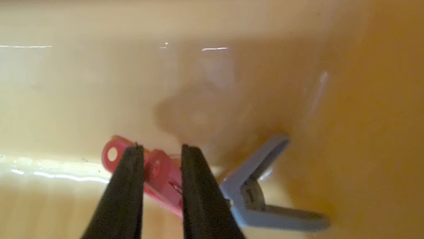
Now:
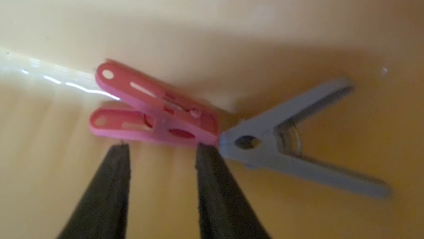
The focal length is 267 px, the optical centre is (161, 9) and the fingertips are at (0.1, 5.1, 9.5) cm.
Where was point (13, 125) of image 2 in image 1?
[10, 229]
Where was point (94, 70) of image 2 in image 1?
[94, 153]
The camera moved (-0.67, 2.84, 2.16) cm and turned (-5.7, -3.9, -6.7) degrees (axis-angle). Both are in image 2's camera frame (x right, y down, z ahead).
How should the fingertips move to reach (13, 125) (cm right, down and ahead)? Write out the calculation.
Same point in image 1: (10, 229)
Lens distortion: small, but non-square pixels can throw off triangulation
Depth by eye ≈ 12.5 cm
Right of the camera ≈ -6.9 cm
Down from the camera ≈ 5.0 cm
From the fingertips = (right, down, depth) - fingertips = (-6.9, 5.0, 12.5) - (0.1, 5.1, 9.5) = (-7.0, -0.1, 3.0) cm
Between the fingers? no
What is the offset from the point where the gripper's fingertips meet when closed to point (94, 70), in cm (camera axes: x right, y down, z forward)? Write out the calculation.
Same point in image 1: (94, 153)
Lens distortion: small, but non-square pixels can throw off triangulation
Depth by eye ≈ 12.9 cm
Right of the camera ≈ -3.2 cm
Down from the camera ≈ 2.7 cm
From the fingertips = (right, down, depth) - fingertips = (-3.2, 2.7, 12.9) - (0.1, 5.1, 9.5) = (-3.3, -2.4, 3.4) cm
Between the fingers? no
